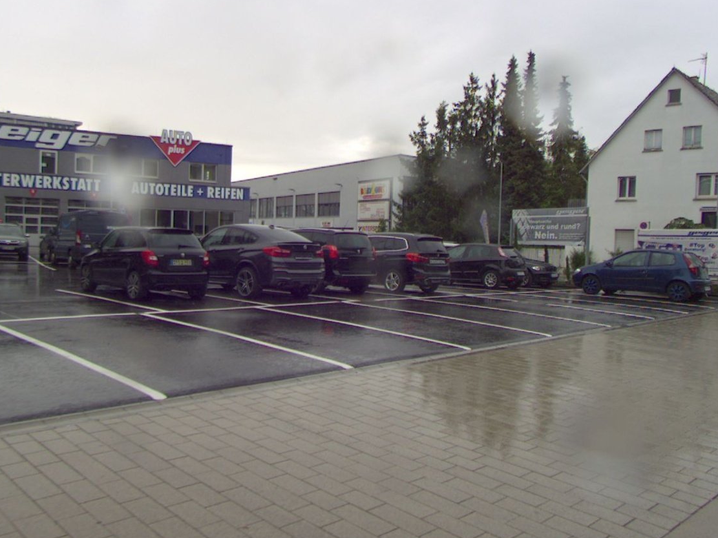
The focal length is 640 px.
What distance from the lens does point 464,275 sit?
73.0ft

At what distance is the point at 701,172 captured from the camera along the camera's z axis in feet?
129

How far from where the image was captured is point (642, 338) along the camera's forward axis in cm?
1118

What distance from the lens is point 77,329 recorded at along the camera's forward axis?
8390mm

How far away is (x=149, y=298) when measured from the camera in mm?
12748

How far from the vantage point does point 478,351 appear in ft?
29.8

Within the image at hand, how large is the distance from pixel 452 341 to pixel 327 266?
18.1 feet

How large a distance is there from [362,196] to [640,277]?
5530cm

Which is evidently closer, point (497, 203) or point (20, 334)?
point (20, 334)

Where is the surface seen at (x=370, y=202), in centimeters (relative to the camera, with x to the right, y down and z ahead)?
(114, -723, 7311)

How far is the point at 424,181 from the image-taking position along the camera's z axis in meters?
56.0

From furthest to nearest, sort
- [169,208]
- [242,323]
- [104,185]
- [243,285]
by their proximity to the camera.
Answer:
[169,208] → [104,185] → [243,285] → [242,323]

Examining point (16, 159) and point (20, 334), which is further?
point (16, 159)

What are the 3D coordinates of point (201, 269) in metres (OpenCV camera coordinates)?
(-3.23, 0.02, 12.85)

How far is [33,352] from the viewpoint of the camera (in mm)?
6741

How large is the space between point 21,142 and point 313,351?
43.8 metres

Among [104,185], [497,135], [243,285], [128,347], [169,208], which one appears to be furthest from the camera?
[497,135]

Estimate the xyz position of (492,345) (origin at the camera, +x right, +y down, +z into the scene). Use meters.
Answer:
(1.88, 1.06, 9.58)

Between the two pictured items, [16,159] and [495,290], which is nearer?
[495,290]

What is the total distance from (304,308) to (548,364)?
5.11 meters

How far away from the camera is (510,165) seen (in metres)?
48.7

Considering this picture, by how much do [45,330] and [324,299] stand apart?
706 centimetres

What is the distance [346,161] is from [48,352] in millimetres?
72322
